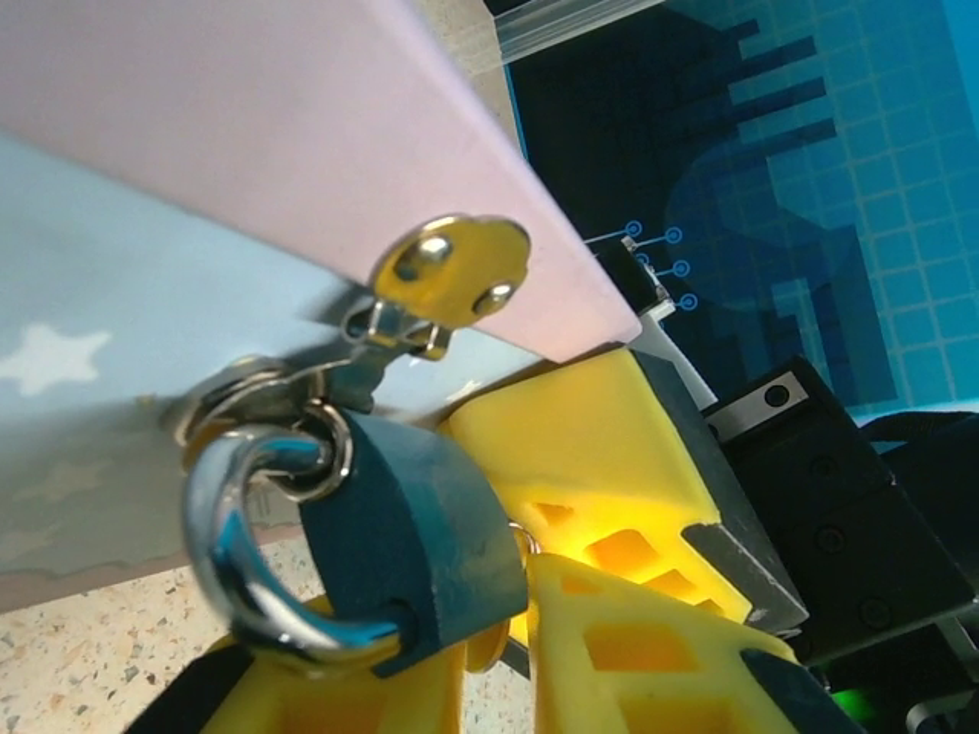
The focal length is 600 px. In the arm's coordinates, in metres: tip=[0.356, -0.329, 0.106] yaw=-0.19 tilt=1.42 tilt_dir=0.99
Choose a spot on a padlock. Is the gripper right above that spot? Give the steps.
Padlock: at (410, 528)
Going straight down, the gripper lands at: (77, 637)
Offset right in the image: about -0.039 m, ignoring height (the point only appears right of the landing spot because of the viewpoint)
Offset up in the image: about -0.009 m, ignoring height (the point only appears above the landing spot because of the viewpoint)
Image right, in the arm's axes = (cos(yaw), sin(yaw)) = (cos(-0.19), sin(-0.19)) = (0.982, -0.189)
Image up, in the arm's axes = (-sin(yaw), cos(yaw)) = (0.189, 0.982)
Move = offset right * image right + offset up * image up = -0.039 * (0.982, -0.189) + (-0.009) * (0.189, 0.982) = (-0.040, -0.001) m
New position = tip + move = (0.356, -0.329) + (-0.040, -0.001) = (0.316, -0.330) m
Length of the move = sqrt((-0.040)^2 + (-0.001)^2) = 0.040 m
Lined up (within 0.02 m)? 0.040 >= 0.02, so no
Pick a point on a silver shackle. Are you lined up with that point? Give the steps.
Silver shackle: at (231, 574)
Going straight down, the gripper lands at: (77, 637)
Offset right in the image: about -0.052 m, ignoring height (the point only appears right of the landing spot because of the viewpoint)
Offset up in the image: about -0.016 m, ignoring height (the point only appears above the landing spot because of the viewpoint)
Image right, in the arm's axes = (cos(yaw), sin(yaw)) = (cos(-0.19), sin(-0.19)) = (0.982, -0.189)
Image up, in the arm's axes = (-sin(yaw), cos(yaw)) = (0.189, 0.982)
Move = offset right * image right + offset up * image up = -0.052 * (0.982, -0.189) + (-0.016) * (0.189, 0.982) = (-0.054, -0.006) m
New position = tip + move = (0.356, -0.329) + (-0.054, -0.006) = (0.302, -0.335) m
Length of the move = sqrt((-0.054)^2 + (-0.006)^2) = 0.054 m
Lined up (within 0.02 m)? 0.054 >= 0.02, so no
